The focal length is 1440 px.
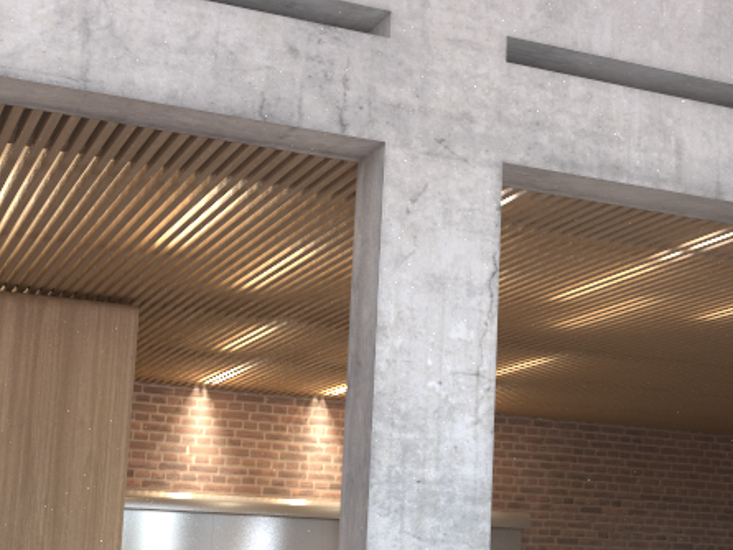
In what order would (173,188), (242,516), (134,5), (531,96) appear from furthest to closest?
(242,516) > (173,188) > (531,96) > (134,5)

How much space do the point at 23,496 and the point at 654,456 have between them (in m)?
8.02

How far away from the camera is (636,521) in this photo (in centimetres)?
1490

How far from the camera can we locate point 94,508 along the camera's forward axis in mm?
9102

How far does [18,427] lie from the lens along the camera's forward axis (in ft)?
29.7

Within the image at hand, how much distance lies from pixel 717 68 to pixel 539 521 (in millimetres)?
8662

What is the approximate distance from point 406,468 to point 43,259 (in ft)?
11.5

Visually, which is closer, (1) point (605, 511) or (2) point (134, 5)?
(2) point (134, 5)

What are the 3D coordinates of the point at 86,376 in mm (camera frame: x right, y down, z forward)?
(-1737, 641, 9238)

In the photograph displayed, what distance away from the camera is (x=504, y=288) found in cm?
866

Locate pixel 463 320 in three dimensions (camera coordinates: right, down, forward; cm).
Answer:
(40, 19, 588)

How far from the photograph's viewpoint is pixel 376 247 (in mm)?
5862

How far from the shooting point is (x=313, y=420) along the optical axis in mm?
13874

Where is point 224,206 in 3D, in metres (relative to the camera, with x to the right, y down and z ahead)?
(-0.67, -0.32, 7.07)

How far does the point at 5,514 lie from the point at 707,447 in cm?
872

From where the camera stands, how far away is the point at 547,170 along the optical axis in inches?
242

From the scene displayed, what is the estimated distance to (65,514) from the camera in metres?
9.03

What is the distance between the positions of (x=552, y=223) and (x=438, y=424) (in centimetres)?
166

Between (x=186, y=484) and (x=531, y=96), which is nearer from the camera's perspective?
(x=531, y=96)

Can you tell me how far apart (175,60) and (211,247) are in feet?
8.18

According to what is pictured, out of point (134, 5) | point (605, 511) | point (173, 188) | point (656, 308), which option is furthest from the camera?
point (605, 511)

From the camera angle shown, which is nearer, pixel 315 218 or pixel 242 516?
pixel 315 218

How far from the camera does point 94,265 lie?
8.55m
